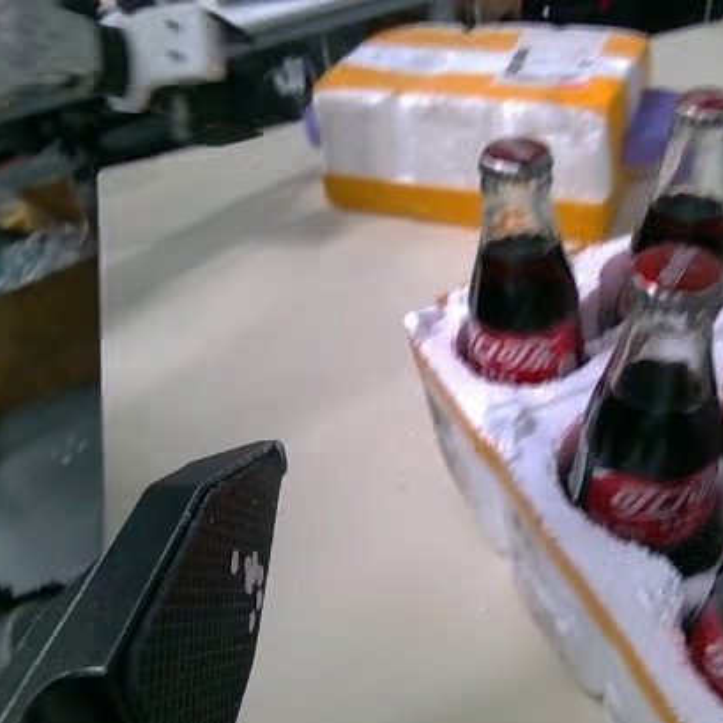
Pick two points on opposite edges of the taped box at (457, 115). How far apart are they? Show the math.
Physical span ≈ 23.8 cm
Edges: (313, 96), (623, 138)
Span in pixels = √((623 - 313)² + (138 - 96)²) = 313 px
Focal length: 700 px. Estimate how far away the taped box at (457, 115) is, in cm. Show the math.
Distance = focal length · physical span / span in pixels = 700 · 23.8 / 313 = 53.2 cm
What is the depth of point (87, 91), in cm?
45.3
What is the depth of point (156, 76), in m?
0.469
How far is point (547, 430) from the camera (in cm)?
27.6
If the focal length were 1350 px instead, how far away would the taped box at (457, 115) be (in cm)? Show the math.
Distance = focal length · physical span / span in pixels = 1350 · 23.8 / 313 = 102.7 cm
